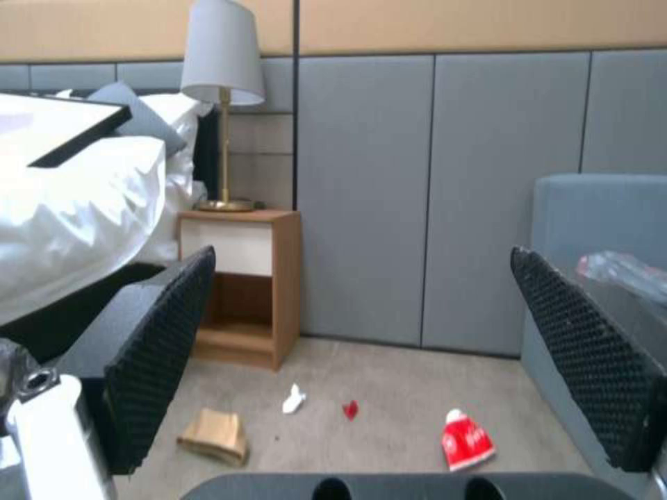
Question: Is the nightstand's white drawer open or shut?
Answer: The white drawer is shut.

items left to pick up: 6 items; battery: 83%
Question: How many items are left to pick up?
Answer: There are 6 items left to pick up.

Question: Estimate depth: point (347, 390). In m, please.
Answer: 1.13 m

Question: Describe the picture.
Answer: A gripper's two dark fingers frame a bedroom with a bed, a lamp on a nightstand, grey wall panels and some litter on the carpet.

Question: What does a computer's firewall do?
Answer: It filters network traffic to block unwanted connections.

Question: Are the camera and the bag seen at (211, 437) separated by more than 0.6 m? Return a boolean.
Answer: true

